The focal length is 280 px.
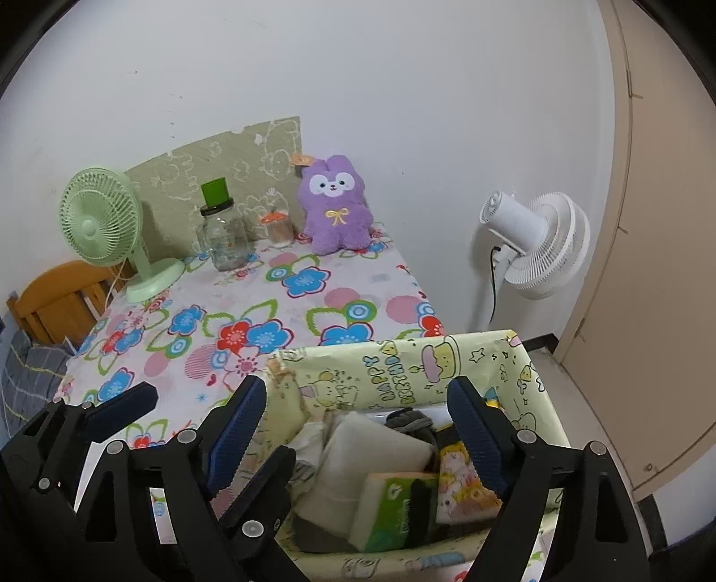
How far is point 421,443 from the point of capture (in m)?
0.170

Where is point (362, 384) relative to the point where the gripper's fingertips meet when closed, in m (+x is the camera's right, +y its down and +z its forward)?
(0.004, 0.023, 0.079)

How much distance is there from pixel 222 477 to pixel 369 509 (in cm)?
10.7

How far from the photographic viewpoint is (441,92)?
0.479 metres

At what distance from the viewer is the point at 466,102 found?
495 mm

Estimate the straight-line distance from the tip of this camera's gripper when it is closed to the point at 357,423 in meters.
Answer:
0.069

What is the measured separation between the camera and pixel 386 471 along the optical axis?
0.157 m

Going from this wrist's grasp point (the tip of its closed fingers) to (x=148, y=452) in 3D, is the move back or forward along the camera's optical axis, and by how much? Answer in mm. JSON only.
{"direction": "back", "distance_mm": 71}

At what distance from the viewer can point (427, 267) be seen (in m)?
0.764

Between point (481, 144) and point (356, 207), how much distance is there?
394 mm

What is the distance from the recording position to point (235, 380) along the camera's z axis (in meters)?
0.302

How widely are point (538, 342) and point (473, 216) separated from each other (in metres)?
0.834

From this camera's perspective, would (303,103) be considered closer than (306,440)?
No

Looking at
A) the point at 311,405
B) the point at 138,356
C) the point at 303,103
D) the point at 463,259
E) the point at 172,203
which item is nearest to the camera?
the point at 311,405

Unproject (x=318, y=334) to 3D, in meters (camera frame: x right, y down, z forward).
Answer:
(-0.048, 0.036, 0.355)

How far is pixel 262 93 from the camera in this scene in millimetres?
436

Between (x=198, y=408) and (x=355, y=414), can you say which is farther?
(x=198, y=408)

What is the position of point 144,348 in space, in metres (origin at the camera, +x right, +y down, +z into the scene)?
(-0.349, 0.069, 0.355)

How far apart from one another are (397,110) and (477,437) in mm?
648

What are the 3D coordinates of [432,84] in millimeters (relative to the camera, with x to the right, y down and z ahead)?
(179, -514, 466)

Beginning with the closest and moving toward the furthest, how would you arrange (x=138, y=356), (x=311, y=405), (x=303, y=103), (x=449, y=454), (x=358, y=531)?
(x=358, y=531), (x=449, y=454), (x=311, y=405), (x=138, y=356), (x=303, y=103)

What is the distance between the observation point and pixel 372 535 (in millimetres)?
119

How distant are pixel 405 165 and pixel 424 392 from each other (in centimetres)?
55.1

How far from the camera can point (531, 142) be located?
558 mm

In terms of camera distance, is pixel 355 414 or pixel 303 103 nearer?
pixel 355 414

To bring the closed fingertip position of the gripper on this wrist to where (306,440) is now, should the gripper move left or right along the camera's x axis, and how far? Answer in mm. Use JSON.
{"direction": "left", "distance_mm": 34}

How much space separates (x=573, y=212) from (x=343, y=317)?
1.772 feet
